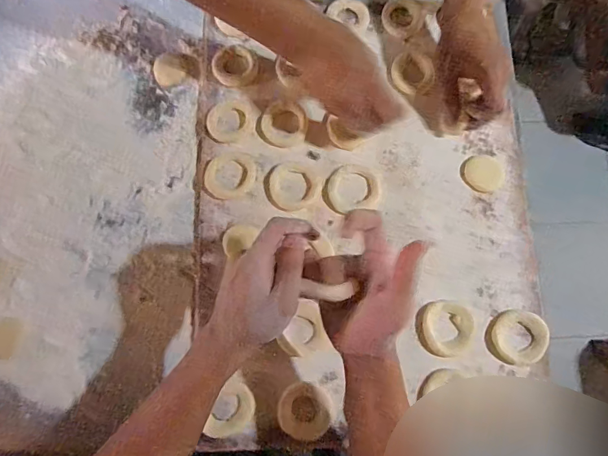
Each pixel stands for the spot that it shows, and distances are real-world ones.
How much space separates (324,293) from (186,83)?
0.397 meters

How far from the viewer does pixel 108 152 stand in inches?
22.38

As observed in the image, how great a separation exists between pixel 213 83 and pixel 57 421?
0.463 metres

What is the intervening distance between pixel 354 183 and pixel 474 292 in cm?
20.7

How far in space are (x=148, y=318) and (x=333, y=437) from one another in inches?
10.38

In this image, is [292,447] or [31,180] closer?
[292,447]

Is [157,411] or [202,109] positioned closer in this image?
[157,411]

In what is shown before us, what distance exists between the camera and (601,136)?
1.620 metres

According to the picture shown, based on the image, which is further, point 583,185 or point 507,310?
point 583,185

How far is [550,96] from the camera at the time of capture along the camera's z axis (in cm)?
169.6

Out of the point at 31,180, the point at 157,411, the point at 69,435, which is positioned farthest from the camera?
the point at 31,180

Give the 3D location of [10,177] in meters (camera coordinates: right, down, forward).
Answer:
(-0.384, -0.066, 0.547)

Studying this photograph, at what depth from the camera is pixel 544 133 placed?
5.826 feet

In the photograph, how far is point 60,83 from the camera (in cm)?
58.0

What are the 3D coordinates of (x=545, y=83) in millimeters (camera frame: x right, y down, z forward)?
(973, -583, 1687)

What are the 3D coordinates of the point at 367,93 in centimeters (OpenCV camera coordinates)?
(8.2, -17.4, 54.1)

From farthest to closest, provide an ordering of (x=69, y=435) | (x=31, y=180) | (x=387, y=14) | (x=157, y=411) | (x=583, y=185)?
(x=583, y=185)
(x=387, y=14)
(x=31, y=180)
(x=69, y=435)
(x=157, y=411)

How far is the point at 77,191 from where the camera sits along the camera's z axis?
1.803ft

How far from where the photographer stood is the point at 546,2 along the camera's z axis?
1.545 meters

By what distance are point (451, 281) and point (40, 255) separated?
0.523 metres

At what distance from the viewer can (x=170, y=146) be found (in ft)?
1.869

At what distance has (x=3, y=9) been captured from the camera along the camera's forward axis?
60.4 cm

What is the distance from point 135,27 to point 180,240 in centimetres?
32.0
